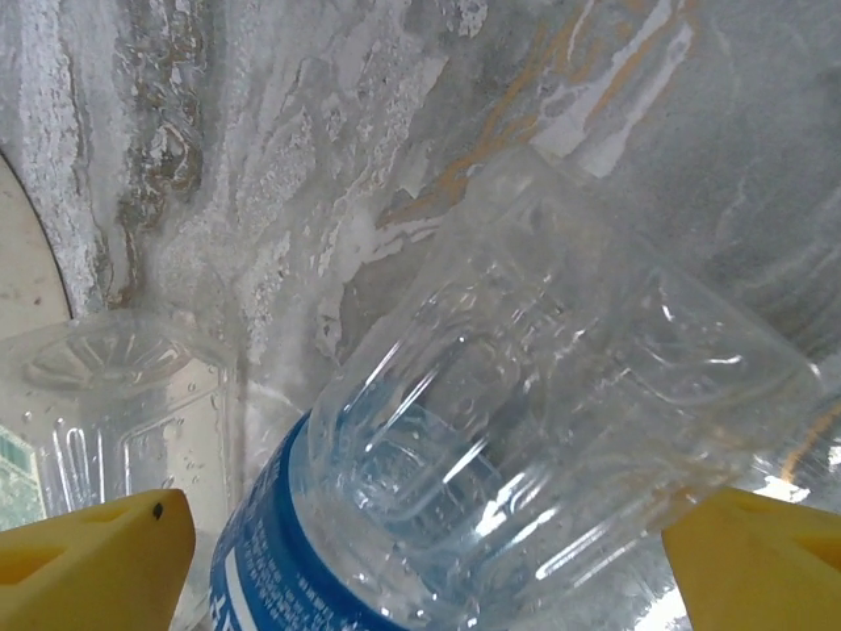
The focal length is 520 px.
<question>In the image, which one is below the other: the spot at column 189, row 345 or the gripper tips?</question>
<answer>the gripper tips</answer>
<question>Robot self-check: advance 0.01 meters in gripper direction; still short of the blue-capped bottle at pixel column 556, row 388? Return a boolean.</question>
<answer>true</answer>
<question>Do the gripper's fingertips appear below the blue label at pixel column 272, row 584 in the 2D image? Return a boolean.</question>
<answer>false</answer>
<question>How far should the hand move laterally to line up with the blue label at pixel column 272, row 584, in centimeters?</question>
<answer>left: 2.9 centimeters</answer>
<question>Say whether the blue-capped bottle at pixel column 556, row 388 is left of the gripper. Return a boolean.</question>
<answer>false</answer>
